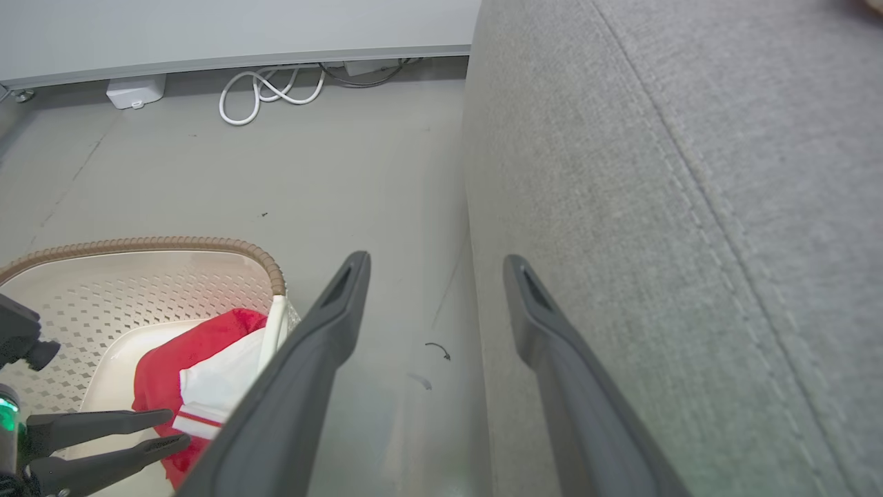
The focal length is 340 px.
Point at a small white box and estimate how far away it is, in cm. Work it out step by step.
Pixel: (136, 91)
Opposite edges: (107, 95), (163, 89)
Size in the image = sqrt((163 - 107)**2 + (95 - 89)**2) = 56 px
True size ~ 9.9 cm
Depth = focal length * true size / size in the image = 340 * 9.9 / 56 = 60.1 cm
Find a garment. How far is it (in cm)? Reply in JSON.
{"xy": [180, 366], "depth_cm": 33.0}
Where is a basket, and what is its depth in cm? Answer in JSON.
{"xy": [139, 243], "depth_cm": 28.5}
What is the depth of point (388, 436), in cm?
35.3
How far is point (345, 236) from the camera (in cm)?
48.4
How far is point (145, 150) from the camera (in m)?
0.574
